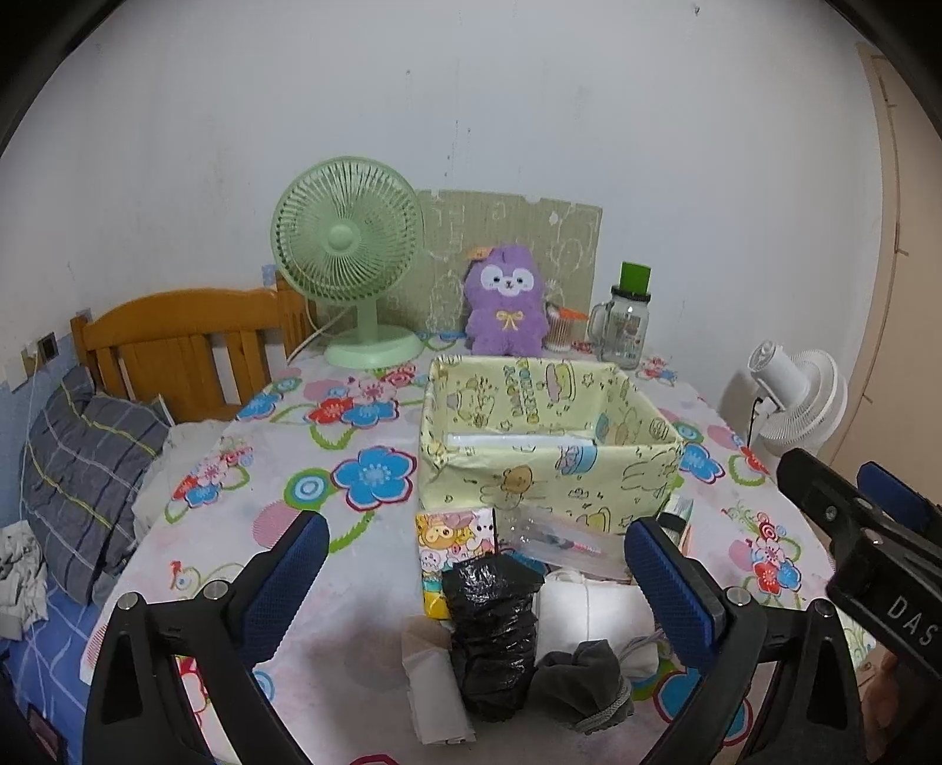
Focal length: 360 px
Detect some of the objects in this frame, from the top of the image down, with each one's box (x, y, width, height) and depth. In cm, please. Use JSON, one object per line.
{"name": "green desk fan", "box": [271, 157, 152, 212], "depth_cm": 39.8}
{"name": "purple plush toy", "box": [464, 244, 85, 113], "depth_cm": 57.4}
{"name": "glass jar mug", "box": [588, 287, 63, 83], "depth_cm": 57.5}
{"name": "yellow cartoon package", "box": [418, 356, 265, 180], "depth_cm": 39.1}
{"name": "clear plastic case", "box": [505, 503, 126, 79], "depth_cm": 22.4}
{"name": "yellow cartoon package", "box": [416, 507, 80, 113], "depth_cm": 21.7}
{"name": "black plastic bag", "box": [442, 555, 101, 166], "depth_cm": 18.2}
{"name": "dark gray cloth pouch", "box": [528, 640, 105, 94], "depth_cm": 13.7}

